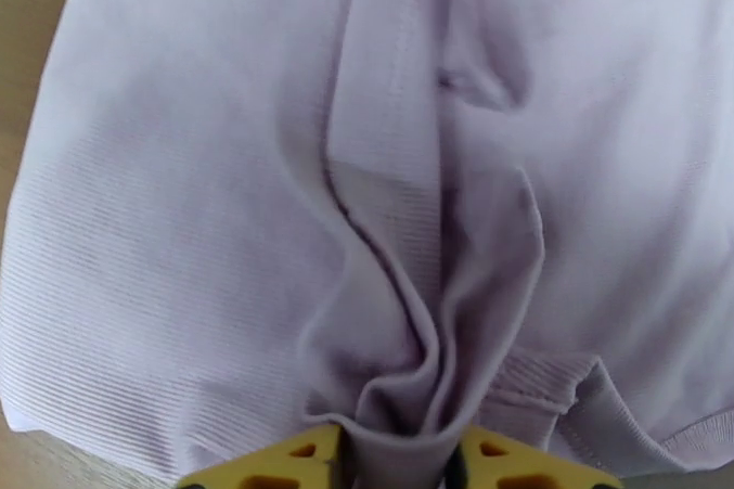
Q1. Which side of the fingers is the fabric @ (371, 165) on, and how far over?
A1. Left: 1.2 cm

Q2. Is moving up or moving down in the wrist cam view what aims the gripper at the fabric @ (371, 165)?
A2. Up

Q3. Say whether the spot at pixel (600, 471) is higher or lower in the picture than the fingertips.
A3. Lower

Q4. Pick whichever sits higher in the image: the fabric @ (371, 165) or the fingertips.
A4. The fabric @ (371, 165)

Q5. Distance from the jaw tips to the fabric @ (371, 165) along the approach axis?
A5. 5.3 cm

